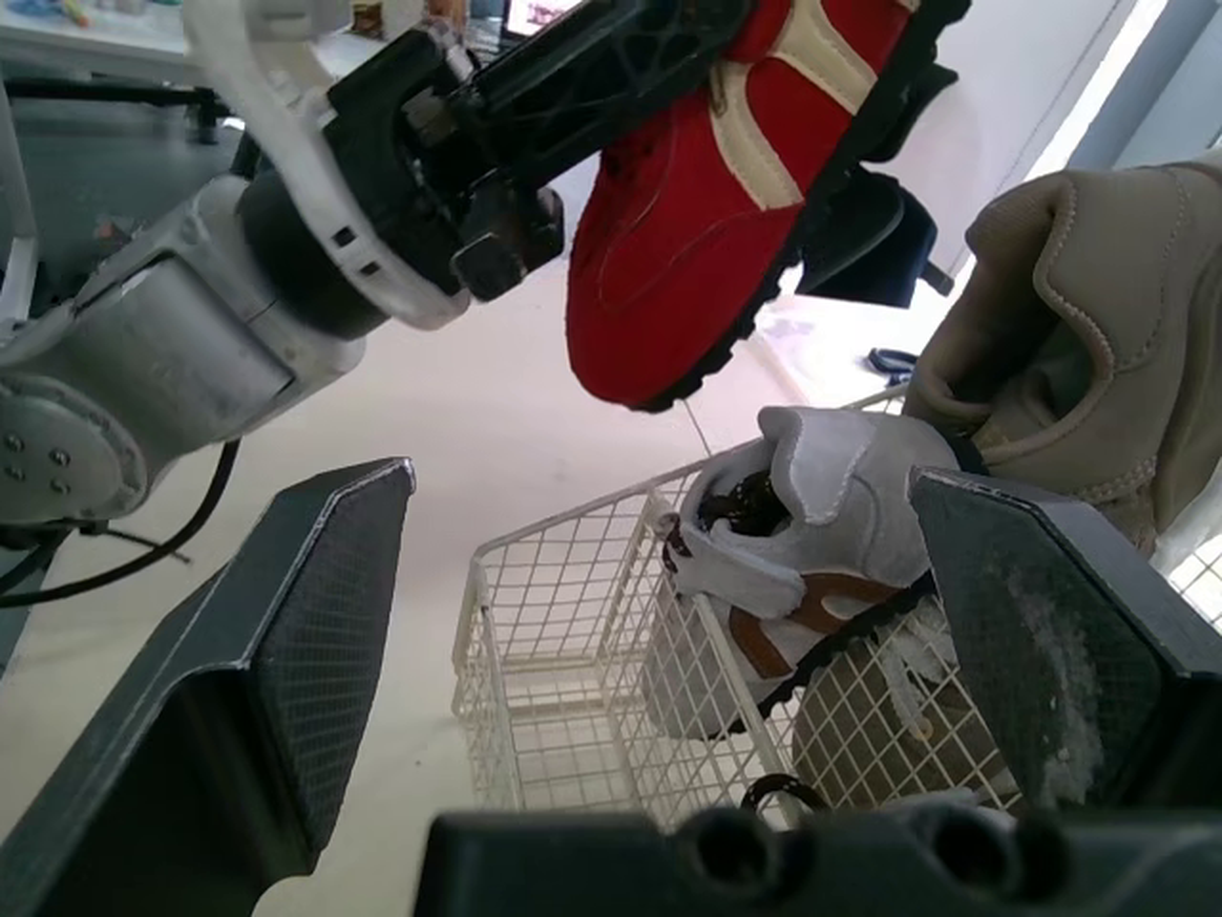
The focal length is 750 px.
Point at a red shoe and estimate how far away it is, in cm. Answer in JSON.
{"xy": [707, 201], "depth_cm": 16.0}
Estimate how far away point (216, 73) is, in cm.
14.4
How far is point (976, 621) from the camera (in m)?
0.085
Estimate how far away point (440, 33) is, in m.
0.158
